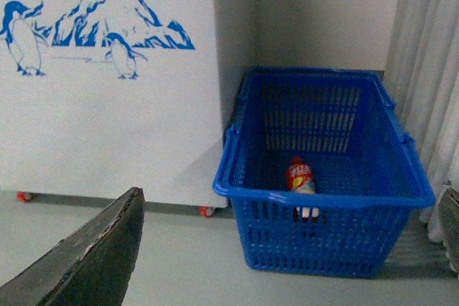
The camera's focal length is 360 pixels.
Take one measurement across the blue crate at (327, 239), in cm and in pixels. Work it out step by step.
Real size: about 32.9 cm
Opposite edges: (219, 164), (427, 179)
Size in the image = sqrt((427 - 219)^2 + (179 - 164)^2) = 209 px
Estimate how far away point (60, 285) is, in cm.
6.6
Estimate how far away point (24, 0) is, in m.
0.56
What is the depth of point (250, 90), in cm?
80.4
